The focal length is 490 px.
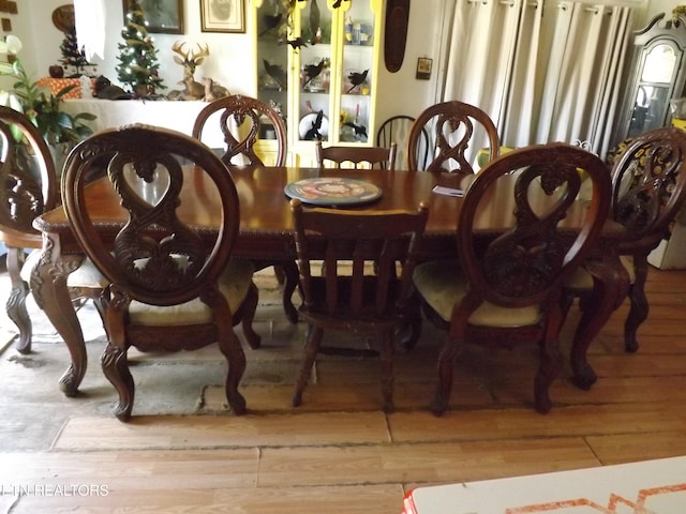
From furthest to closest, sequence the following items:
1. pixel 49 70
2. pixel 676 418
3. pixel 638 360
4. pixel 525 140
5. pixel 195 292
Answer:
pixel 525 140
pixel 49 70
pixel 638 360
pixel 676 418
pixel 195 292

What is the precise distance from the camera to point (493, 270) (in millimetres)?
1590

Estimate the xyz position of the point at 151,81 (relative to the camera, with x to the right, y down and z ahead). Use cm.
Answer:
(-141, -129, 357)

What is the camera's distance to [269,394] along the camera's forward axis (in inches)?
74.4

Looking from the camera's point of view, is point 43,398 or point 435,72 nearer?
point 43,398

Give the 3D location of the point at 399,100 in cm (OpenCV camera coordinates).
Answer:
(48, -134, 412)

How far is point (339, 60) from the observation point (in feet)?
11.9

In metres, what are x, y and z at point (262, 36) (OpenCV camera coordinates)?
(-0.61, -1.65, 3.64)

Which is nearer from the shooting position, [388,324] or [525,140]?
[388,324]

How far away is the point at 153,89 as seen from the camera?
11.9ft

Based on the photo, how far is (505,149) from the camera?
3980 mm

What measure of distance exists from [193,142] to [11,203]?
42.9 inches

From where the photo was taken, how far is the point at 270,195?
190 centimetres

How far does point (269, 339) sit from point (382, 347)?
71cm

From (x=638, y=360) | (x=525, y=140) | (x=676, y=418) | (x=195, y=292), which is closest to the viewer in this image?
(x=195, y=292)

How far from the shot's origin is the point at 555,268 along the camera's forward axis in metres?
1.60

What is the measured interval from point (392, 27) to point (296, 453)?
3.39m

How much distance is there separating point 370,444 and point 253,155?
1519 mm

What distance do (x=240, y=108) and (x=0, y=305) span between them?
1.56m

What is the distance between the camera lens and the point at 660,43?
11.7 feet

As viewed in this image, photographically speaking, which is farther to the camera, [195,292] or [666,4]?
[666,4]

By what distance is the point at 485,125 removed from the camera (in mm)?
2451

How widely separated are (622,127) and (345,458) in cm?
385
